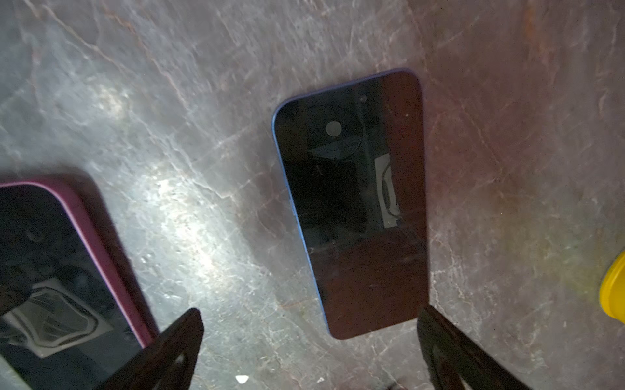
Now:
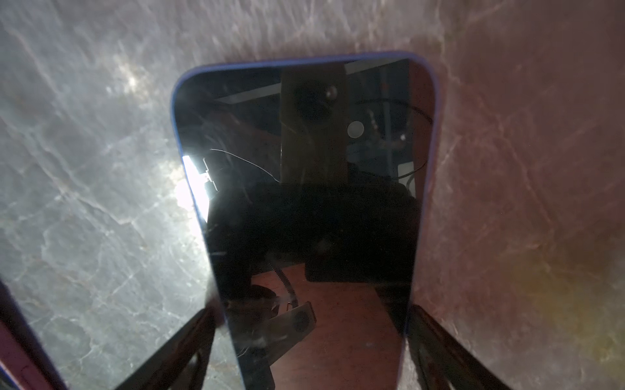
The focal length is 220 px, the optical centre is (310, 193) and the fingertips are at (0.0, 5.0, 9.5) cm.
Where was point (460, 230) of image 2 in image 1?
[446, 175]
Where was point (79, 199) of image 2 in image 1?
[194, 183]
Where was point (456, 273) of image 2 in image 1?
[446, 206]
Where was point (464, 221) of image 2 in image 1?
[447, 169]
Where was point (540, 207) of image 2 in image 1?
[491, 154]
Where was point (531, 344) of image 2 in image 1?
[500, 252]
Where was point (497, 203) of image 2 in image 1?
[466, 154]
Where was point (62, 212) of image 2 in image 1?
[181, 194]
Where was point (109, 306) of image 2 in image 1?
[207, 266]
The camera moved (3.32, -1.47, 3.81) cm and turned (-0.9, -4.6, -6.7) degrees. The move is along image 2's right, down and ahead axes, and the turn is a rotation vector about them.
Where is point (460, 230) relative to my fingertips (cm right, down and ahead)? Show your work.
Match in image 1: (446, 175)
Lens distortion: small, but non-square pixels can throw off triangulation
Depth ≈ 8.2 cm
Right of the camera = (x - centre x) * depth / focal length = (460 - 310) * 8.2 / 220 = 5.6 cm
Down from the camera = (y - centre y) * depth / focal length = (230 - 193) * 8.2 / 220 = 1.4 cm
Offset = (right, down, depth) - fingertips = (5.6, 1.4, 8.2) - (0.0, 5.0, 9.5) = (5.6, -3.6, -1.3) cm
Would closing now pinch that exact spot? no
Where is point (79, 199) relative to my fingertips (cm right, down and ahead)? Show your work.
Match in image 1: (194, 183)
Lens distortion: small
With the camera's turn undone = (194, 183) rotated by (0.9, 4.6, 6.7) degrees = (218, 168)
Disparity in x = 218 - 79 = 139 px
Pixels from centre = 218 - 310 = -92 px
Depth = (focal length * move right - pixels from centre * move ahead) / disparity = (220 * 3.32 - (-92) * 3.81) / 139 = (730.4 - (-350.52)) / 139 = 1080.92 / 139 = 7.8 cm
Right of the camera = (x - centre x) * depth / focal length = (79 - 310) * 7.8 / 220 = -8.2 cm
Down from the camera = (y - centre y) * depth / focal length = (199 - 193) * 7.8 / 220 = 0.2 cm
Offset = (right, down, depth) - fingertips = (-8.2, 0.2, 7.8) - (0.0, 5.0, 9.5) = (-8.2, -4.8, -1.7) cm
Would closing now pinch that exact spot? no
